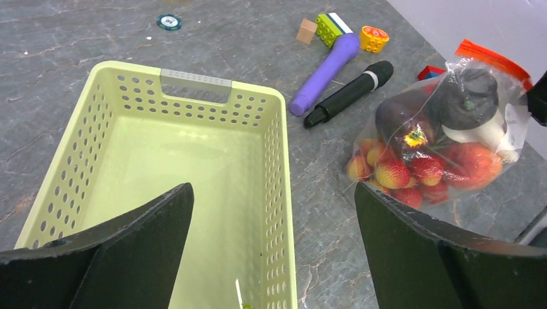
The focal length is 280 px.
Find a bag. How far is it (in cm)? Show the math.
Location: (439, 141)
Opposite edges: (409, 87), (484, 187)
Size in the image = sqrt((484 - 409)^2 + (187 - 87)^2) = 125 px
True size: about 12.4 cm
Distance = focal length * true size / size in the image = 280 * 12.4 / 125 = 27.8 cm
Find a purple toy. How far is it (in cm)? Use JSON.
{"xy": [346, 45], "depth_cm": 51.2}
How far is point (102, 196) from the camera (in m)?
0.30
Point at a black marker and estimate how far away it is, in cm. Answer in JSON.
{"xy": [377, 74], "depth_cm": 49.3}
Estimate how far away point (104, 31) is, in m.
0.42
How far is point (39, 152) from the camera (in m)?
0.31
